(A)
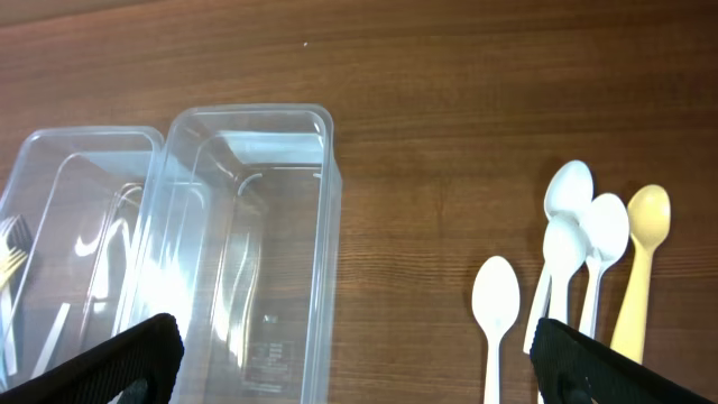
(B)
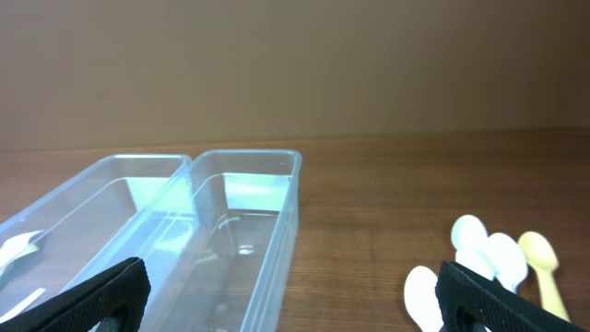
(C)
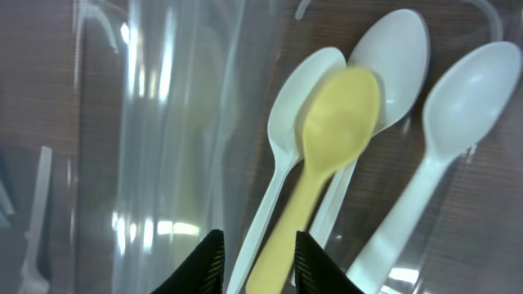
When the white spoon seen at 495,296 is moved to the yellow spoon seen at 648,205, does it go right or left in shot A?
right
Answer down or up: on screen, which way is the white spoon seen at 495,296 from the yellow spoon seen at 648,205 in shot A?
down
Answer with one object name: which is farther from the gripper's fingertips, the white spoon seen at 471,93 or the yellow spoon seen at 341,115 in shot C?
white spoon
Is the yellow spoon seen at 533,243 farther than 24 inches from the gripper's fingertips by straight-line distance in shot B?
No.
